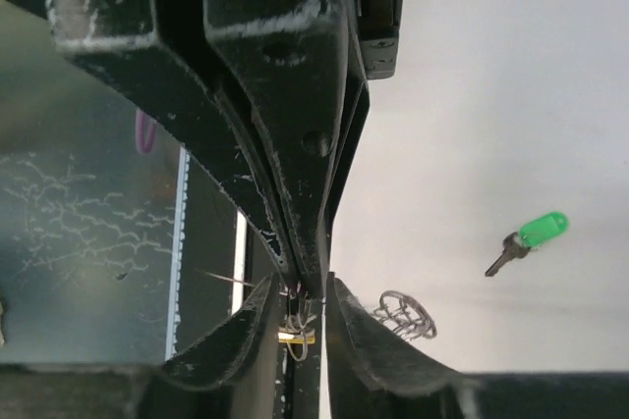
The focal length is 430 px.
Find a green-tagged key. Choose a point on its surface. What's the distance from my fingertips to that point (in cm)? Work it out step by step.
Where the fingertips would meet: pixel (301, 283), depth ≈ 14.9 cm
Green-tagged key: pixel (538, 231), depth ≈ 40.7 cm
Ahead = object depth - fingertip depth = 40.7 - 14.9 = 25.8 cm
Right of the fingertips ≈ 22.6 cm
Down from the fingertips ≈ -2.1 cm
Distance = √(ahead² + right² + down²) = √(25.8² + 22.6² + (-2.1)²) = 34.4 cm
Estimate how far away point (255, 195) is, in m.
0.120
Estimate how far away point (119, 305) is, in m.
0.456
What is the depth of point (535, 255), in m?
0.410
